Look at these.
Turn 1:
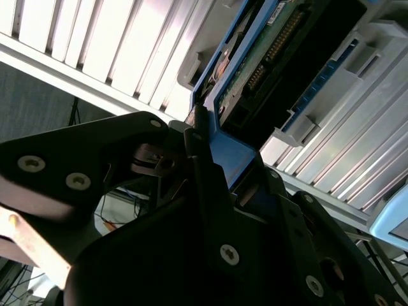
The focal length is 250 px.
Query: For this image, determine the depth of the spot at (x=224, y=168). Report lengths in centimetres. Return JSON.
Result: {"answer_cm": 13.9}
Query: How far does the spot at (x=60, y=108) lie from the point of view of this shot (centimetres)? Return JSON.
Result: {"answer_cm": 122.0}
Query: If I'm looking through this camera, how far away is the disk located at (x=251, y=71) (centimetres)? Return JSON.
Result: {"answer_cm": 12.5}
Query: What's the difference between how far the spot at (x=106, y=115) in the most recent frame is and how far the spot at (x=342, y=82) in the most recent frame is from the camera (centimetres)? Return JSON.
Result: {"answer_cm": 89.3}
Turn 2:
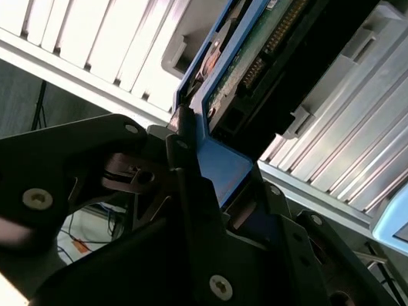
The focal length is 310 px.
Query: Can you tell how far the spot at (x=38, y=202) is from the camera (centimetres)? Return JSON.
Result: {"answer_cm": 6.8}
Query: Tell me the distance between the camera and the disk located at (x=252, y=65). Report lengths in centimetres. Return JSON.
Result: {"answer_cm": 12.4}
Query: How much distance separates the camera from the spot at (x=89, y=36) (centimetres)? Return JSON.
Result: {"answer_cm": 36.2}
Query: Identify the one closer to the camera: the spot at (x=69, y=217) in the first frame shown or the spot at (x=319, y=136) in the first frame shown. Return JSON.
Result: {"answer": "spot at (x=69, y=217) in the first frame shown"}
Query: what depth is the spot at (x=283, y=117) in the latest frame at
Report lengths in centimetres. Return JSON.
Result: {"answer_cm": 12.8}
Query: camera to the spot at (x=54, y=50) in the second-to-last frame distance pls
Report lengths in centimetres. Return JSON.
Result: {"answer_cm": 31.8}
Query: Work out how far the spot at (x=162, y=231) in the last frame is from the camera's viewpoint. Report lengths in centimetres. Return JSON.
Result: {"answer_cm": 8.2}
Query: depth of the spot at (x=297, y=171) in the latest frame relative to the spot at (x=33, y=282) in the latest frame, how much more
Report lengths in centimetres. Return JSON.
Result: {"answer_cm": 40.3}
